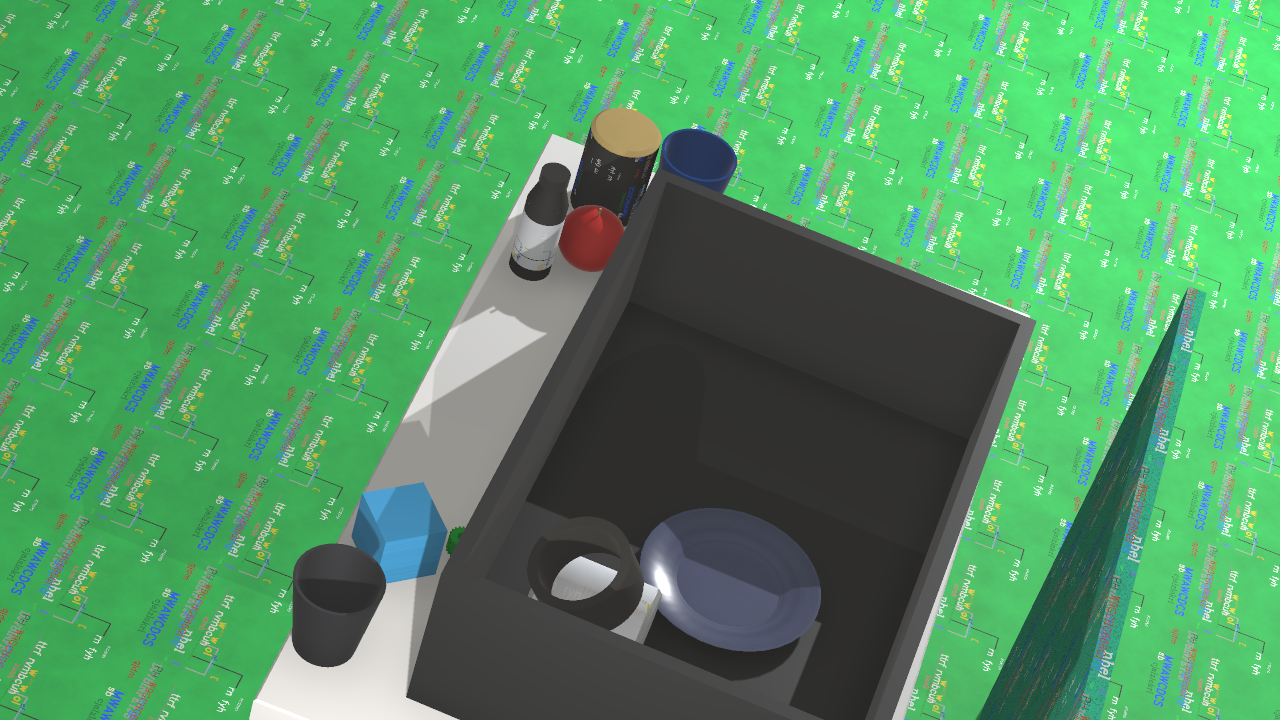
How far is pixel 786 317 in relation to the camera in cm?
317.9

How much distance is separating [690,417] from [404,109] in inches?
50.31

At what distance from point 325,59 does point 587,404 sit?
1349 mm

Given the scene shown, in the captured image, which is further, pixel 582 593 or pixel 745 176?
pixel 745 176

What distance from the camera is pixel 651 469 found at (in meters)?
3.073

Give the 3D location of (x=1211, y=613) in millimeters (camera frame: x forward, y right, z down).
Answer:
(3974, 715, 317)

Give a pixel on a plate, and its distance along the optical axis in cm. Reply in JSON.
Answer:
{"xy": [731, 579], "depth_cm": 299.0}

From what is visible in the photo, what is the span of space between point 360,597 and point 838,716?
45.3 cm

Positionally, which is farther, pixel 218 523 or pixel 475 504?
pixel 218 523

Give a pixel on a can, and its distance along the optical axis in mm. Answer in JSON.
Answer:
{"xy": [616, 162], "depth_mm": 3236}

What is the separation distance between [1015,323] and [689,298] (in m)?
0.336

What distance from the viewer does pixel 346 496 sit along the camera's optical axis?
12.400 feet

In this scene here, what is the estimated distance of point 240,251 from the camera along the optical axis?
402.9 centimetres

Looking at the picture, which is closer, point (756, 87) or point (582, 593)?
point (582, 593)

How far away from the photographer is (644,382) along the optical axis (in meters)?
3.154

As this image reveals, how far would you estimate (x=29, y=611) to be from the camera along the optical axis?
355.1 centimetres

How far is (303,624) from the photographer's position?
2777mm

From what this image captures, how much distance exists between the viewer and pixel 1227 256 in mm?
4476

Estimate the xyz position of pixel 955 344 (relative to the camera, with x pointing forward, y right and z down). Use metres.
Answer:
(3.131, 0.311, -0.015)
